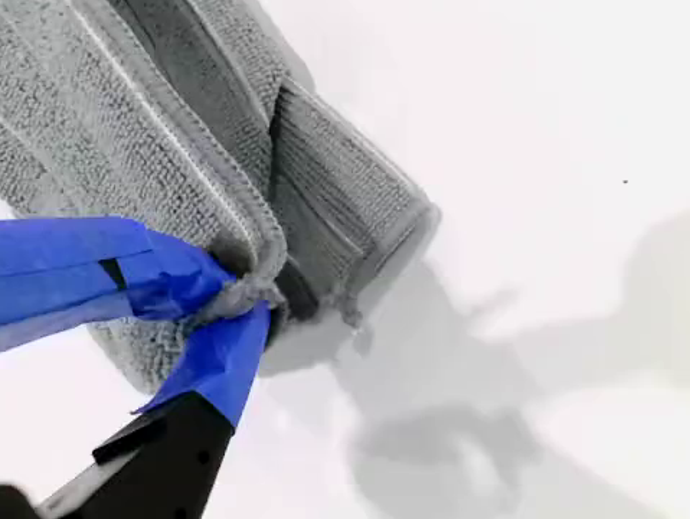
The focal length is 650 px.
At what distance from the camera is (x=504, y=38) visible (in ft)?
0.554

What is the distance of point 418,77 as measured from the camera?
0.182 meters

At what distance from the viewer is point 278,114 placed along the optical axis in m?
0.194

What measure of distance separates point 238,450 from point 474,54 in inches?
6.86

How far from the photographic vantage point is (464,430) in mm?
212

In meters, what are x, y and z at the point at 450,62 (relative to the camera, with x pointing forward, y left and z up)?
(0.177, -0.029, 0.054)

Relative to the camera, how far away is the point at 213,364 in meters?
0.123

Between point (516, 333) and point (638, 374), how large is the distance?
0.033m

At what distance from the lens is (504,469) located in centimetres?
21.0

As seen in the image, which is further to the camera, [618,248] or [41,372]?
[41,372]

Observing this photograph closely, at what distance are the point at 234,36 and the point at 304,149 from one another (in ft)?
0.133

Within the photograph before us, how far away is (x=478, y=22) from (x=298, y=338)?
0.120m

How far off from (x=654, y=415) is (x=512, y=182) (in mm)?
75

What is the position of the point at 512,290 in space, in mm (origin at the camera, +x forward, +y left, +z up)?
(189, -48, -9)

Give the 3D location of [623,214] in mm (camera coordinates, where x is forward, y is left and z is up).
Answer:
(169, -70, 12)

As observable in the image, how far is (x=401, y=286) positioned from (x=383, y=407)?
45 mm

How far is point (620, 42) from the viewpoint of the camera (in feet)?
0.517

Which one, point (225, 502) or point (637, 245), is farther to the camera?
point (225, 502)

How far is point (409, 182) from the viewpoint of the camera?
0.615 ft

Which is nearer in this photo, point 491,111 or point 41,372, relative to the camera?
point 491,111

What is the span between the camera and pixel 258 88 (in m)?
0.194
